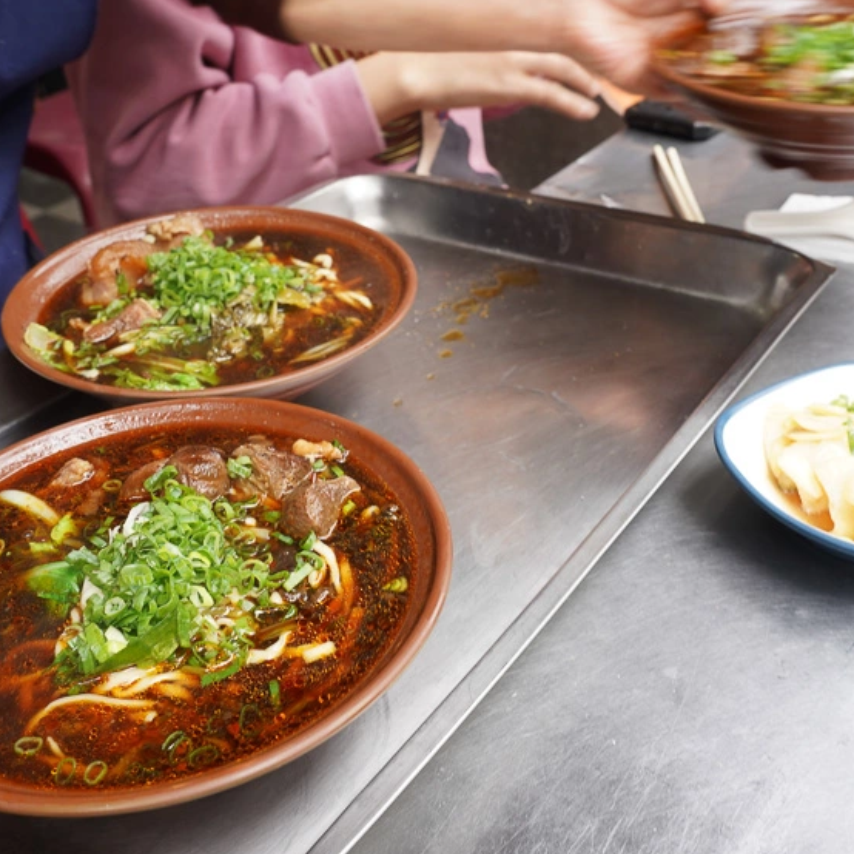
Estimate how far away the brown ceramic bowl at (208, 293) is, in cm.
74.8
